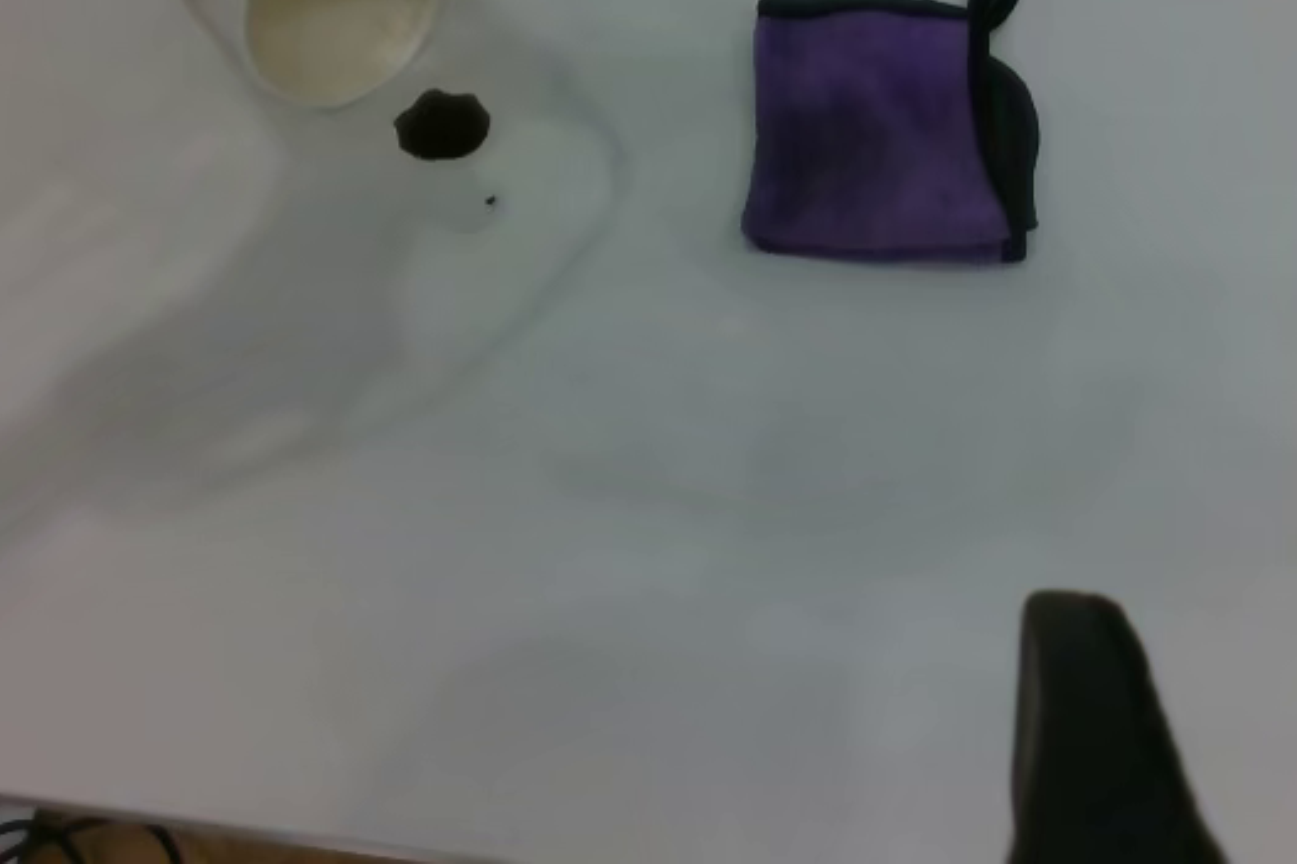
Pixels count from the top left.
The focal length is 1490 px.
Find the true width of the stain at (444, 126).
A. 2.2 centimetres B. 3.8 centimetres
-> B
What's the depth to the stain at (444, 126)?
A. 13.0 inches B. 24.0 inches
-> B
